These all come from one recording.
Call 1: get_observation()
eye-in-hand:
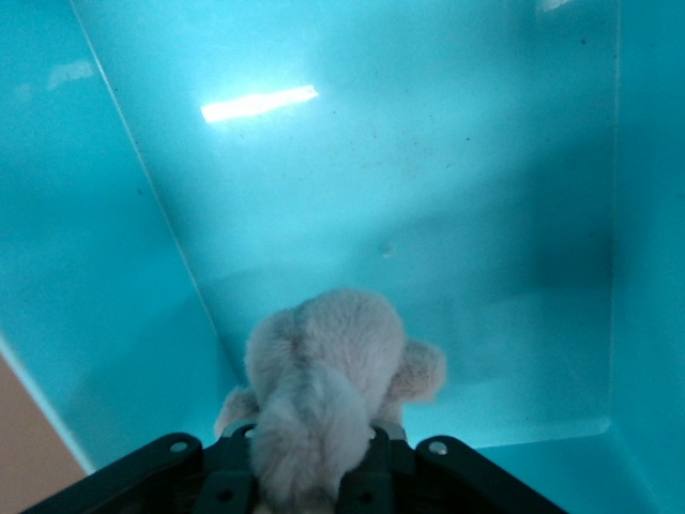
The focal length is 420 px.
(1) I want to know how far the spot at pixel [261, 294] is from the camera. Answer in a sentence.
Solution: The camera is 23.1 centimeters from the spot at pixel [261, 294].
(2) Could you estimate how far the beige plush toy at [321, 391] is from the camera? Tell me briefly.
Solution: Approximately 11.3 centimeters.
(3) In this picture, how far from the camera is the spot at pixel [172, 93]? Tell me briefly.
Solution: Estimated at 19.0 centimeters.
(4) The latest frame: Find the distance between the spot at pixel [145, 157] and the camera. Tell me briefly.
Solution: 20.3 centimeters.
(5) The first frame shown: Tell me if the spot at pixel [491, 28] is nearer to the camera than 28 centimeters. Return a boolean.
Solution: true
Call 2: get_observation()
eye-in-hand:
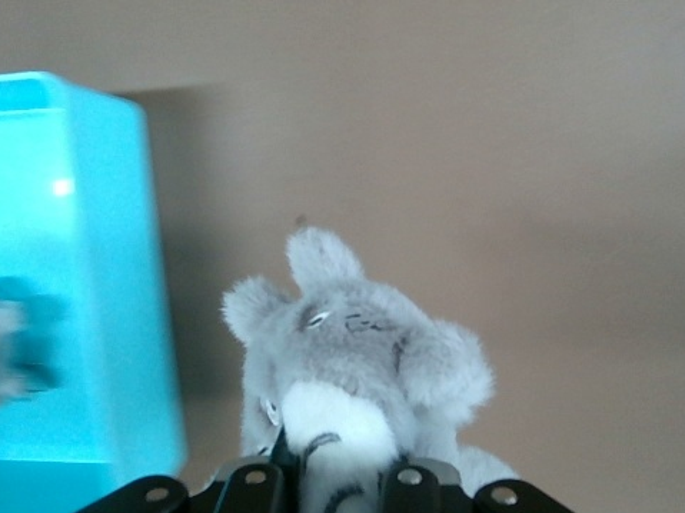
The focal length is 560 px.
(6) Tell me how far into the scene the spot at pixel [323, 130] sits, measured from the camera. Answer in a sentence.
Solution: It's about 40.3 centimeters away.
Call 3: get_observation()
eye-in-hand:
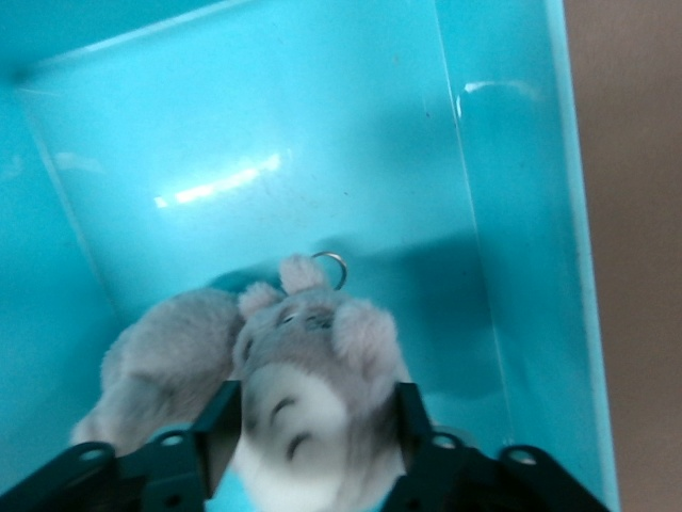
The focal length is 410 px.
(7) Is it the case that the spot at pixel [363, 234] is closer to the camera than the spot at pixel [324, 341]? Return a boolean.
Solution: false
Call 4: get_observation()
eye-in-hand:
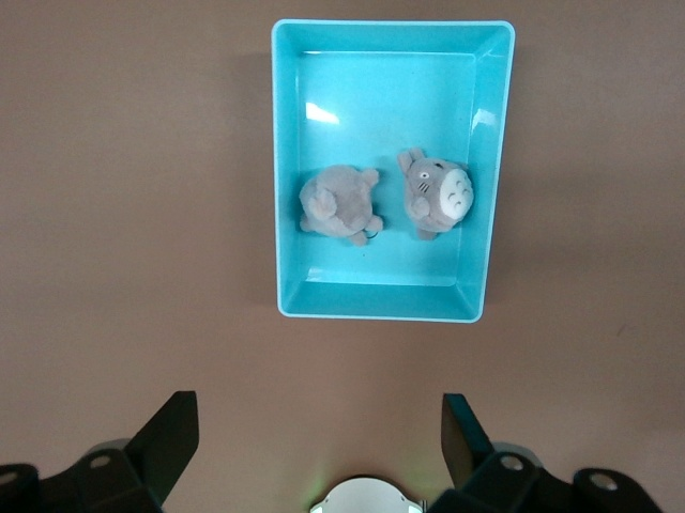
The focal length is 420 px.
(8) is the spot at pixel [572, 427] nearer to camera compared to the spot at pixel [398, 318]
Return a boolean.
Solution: false
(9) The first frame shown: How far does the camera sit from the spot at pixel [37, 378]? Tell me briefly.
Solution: 14.0 centimeters or so.
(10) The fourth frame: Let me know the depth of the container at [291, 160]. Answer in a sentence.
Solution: It's 50.7 centimeters away.
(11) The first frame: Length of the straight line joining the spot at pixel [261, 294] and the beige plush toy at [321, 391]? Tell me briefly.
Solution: Around 12.6 centimeters.
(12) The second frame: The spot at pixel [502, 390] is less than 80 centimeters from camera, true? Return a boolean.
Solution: true
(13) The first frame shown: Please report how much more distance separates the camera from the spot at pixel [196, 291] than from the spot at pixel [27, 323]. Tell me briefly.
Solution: About 9.3 centimeters further away.
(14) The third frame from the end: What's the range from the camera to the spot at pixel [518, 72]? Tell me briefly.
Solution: Somewhere near 37.0 centimeters.
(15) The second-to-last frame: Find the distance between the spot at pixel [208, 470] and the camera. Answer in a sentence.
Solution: I'd say 12.4 centimeters.
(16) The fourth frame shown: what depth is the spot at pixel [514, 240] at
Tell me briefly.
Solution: About 56.5 centimeters from the camera.
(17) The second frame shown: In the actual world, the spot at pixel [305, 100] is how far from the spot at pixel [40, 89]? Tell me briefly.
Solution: Roughly 17.3 centimeters in a straight line.
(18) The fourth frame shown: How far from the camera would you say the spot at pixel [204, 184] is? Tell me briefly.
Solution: Somewhere near 56.0 centimeters.
